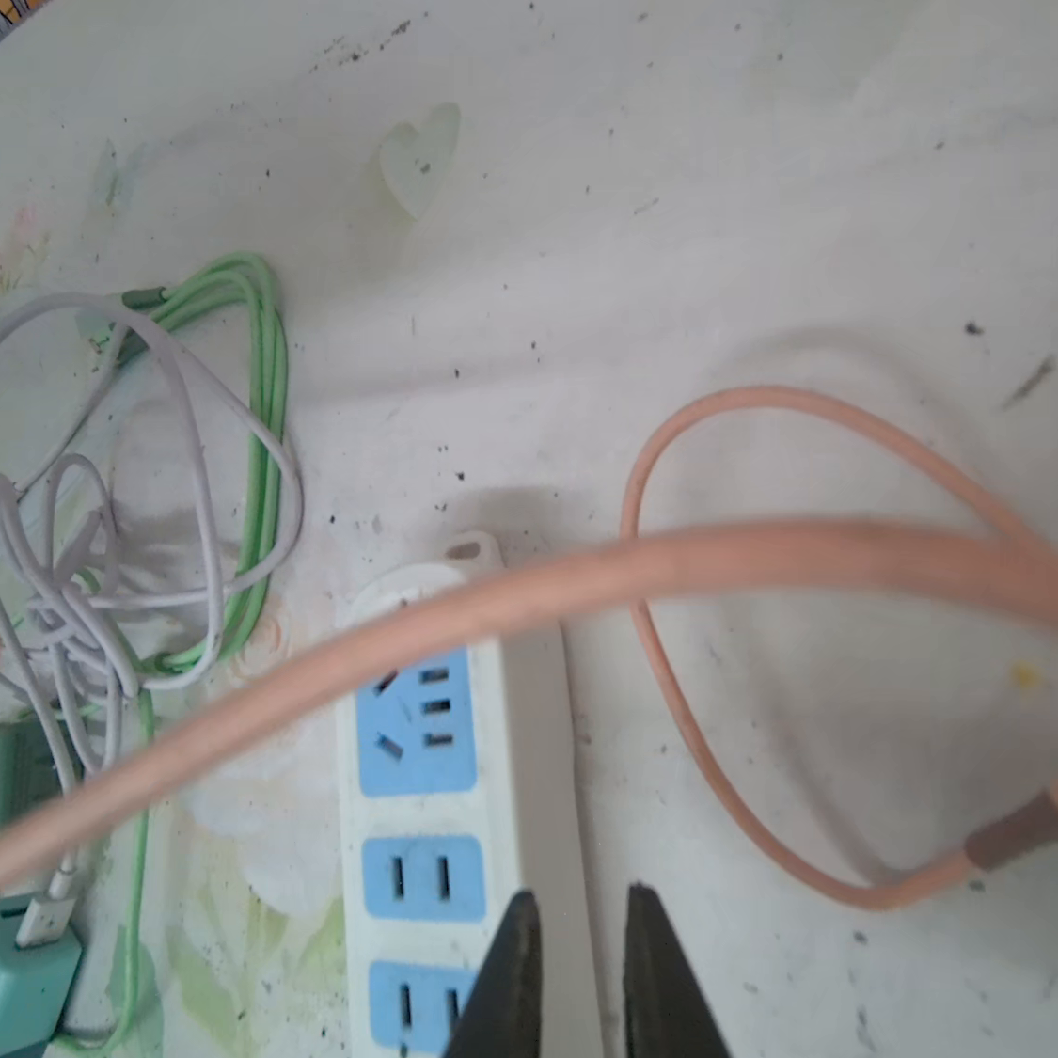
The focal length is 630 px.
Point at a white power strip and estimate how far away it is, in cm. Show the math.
Position in the image: (451, 735)
Edge pixels: (344, 882), (581, 860)
Apparent size = sqrt((581 - 344)^2 + (882 - 860)^2) = 238 px
Real size ≈ 5.5 cm
Depth = focal length * real size / apparent size = 630 * 5.5 / 238 = 14.6 cm
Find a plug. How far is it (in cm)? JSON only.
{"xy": [7, 986], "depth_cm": 21.9}
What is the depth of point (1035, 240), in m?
0.119
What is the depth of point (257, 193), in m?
0.240
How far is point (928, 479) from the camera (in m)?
0.123
